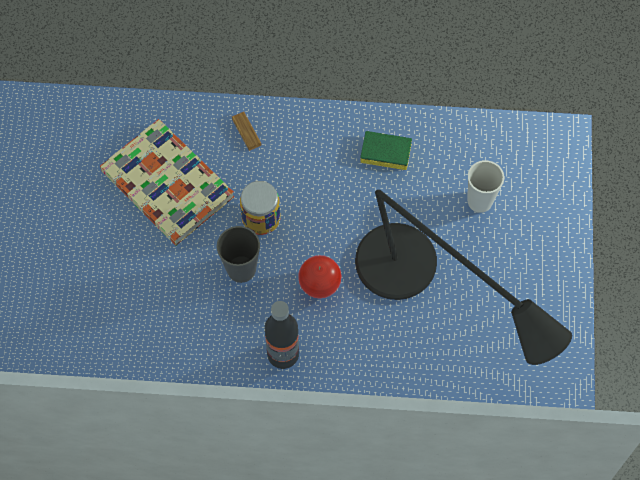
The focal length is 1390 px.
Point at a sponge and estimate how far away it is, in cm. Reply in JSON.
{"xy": [386, 150], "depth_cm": 274.2}
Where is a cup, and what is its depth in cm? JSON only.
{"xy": [484, 185], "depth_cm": 271.0}
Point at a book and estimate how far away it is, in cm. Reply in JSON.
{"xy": [167, 182], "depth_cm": 271.6}
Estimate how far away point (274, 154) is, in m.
2.767
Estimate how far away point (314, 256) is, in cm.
261.1
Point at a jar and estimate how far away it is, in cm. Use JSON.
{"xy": [260, 207], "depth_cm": 261.2}
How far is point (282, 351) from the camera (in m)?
2.496
